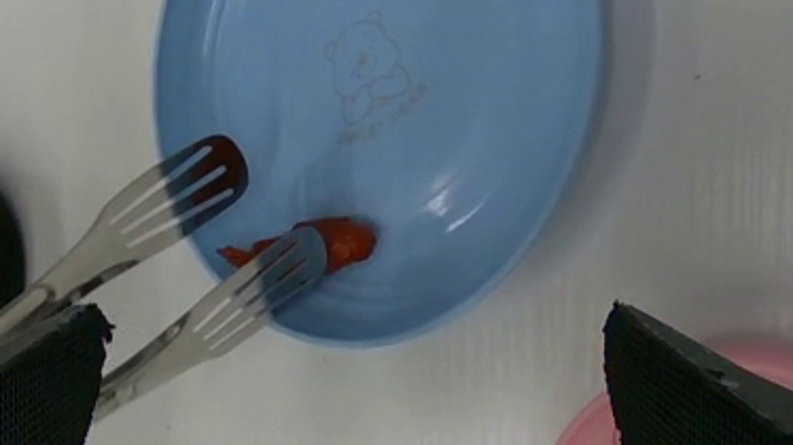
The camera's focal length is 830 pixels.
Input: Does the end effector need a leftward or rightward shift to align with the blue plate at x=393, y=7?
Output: right
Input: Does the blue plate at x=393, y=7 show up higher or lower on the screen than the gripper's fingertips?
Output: higher
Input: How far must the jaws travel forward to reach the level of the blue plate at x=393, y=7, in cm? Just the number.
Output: 17.0
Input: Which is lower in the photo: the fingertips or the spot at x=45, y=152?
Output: the fingertips
